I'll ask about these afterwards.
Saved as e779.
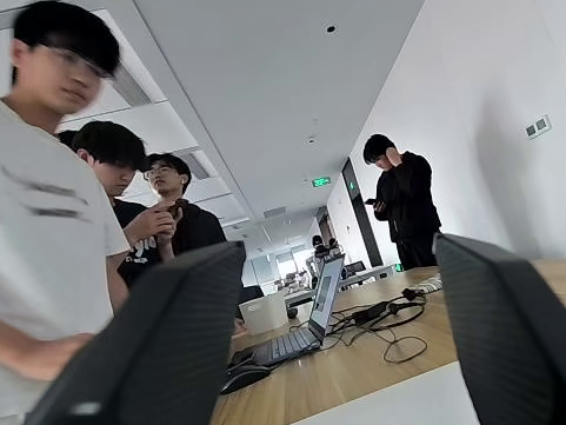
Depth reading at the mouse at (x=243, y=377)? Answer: Approx. 841 millimeters
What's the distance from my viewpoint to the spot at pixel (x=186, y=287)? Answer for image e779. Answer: Approx. 69 millimeters
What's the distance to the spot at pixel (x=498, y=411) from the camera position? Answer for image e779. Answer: Approx. 64 millimeters
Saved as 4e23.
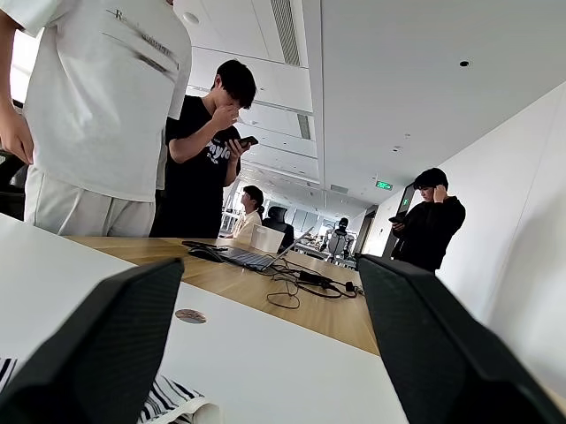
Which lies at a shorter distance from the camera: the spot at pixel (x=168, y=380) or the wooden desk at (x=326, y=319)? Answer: The spot at pixel (x=168, y=380)
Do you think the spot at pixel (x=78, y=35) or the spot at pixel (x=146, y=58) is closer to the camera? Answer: The spot at pixel (x=78, y=35)
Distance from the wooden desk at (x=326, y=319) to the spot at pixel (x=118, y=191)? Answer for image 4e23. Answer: Approx. 658 millimeters
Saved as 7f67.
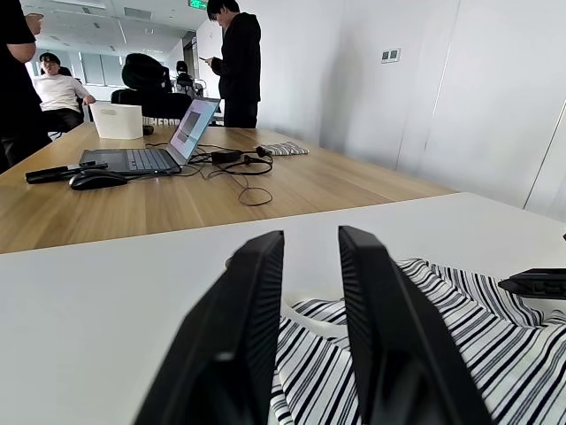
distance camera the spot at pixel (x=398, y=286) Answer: Approx. 65 millimeters
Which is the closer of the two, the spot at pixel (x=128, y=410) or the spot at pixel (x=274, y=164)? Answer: The spot at pixel (x=128, y=410)
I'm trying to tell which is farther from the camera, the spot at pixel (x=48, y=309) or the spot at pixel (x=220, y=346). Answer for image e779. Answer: The spot at pixel (x=48, y=309)
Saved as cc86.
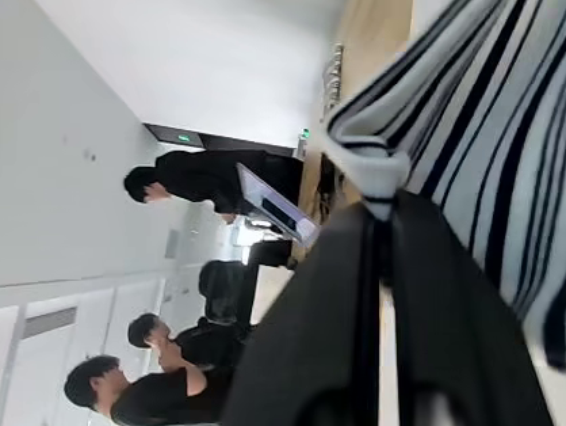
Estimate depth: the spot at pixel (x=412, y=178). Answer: Approx. 115 millimeters
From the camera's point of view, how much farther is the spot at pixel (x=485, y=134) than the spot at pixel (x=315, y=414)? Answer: Approx. 53 millimeters
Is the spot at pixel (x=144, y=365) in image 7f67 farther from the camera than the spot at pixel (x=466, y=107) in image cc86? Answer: Yep
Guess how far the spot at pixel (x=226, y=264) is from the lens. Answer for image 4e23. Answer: Approx. 812 millimeters
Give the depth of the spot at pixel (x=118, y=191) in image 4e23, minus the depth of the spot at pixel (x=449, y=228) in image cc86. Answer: 682 millimeters
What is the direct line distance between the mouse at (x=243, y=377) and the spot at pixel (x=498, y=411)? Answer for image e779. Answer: Approx. 866 millimeters
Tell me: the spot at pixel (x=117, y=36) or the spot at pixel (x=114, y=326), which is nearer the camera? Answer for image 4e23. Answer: The spot at pixel (x=114, y=326)
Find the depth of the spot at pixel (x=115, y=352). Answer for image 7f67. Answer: Approx. 259 millimeters
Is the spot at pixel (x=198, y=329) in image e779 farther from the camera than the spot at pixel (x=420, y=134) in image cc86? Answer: Nope
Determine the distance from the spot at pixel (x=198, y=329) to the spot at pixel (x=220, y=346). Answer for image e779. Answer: Approx. 13 millimeters
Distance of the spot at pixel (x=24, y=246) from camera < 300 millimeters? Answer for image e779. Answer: Nope
